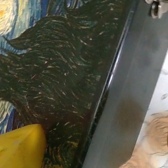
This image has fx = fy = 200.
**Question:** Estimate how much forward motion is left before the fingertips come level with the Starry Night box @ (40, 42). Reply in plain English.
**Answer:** Roughly 0.028 meters.

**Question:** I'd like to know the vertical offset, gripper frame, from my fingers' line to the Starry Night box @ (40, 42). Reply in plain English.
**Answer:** A correction of 0.036 meters up.

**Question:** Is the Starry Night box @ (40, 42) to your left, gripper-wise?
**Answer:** yes

